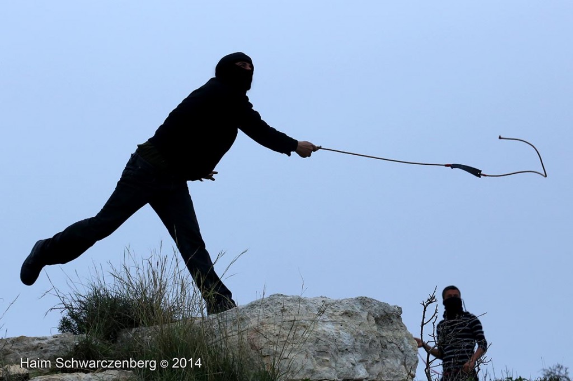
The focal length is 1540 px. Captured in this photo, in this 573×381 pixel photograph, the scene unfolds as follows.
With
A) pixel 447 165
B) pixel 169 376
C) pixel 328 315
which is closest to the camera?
pixel 169 376

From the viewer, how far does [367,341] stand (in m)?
11.6

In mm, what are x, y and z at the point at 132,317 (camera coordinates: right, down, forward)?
(-1200, 991, 11992)

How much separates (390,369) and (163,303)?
189cm

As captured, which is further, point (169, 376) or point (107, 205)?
point (107, 205)

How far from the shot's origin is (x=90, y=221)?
1231 centimetres

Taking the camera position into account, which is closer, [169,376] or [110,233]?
[169,376]

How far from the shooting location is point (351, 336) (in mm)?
11375

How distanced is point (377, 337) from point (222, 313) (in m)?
1.29

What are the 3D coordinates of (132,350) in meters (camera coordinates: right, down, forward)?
(-1.12, 1.16, 11.14)

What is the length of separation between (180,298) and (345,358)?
128 cm

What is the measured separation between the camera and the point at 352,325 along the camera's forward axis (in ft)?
38.2

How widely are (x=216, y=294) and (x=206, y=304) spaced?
0.50 meters

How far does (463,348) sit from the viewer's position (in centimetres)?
1432

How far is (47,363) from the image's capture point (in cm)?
1141

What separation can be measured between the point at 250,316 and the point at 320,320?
1.73 feet

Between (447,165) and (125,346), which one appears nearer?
(125,346)

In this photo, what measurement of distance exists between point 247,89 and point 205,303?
2219 millimetres

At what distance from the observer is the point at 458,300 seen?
51.2ft

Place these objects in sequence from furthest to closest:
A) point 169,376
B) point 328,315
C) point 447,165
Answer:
point 447,165 → point 328,315 → point 169,376

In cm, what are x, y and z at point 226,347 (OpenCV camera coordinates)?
(-40, 105, 1034)

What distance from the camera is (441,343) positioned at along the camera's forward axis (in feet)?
38.9

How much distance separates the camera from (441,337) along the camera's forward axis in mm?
12164
